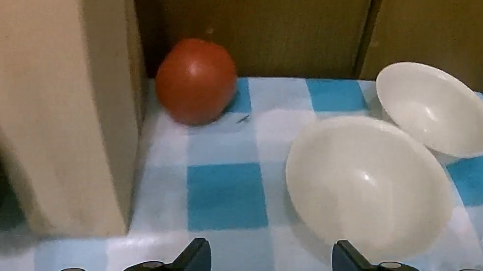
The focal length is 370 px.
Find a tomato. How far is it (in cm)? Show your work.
Pixel: (196, 82)
Endpoints: (170, 117), (222, 46)
Span in pixels = √((222 − 170)² + (117 − 46)²) = 88 px
Real span ≈ 6.9 cm
Depth = focal length × real span / span in pixels = 370 × 6.9 / 88 = 29.0 cm
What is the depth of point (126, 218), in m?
0.23
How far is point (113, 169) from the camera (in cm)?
20.1
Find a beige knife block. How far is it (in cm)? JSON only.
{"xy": [49, 52], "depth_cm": 14.4}
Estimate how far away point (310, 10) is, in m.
0.30
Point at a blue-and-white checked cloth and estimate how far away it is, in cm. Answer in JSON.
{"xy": [226, 195], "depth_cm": 26.1}
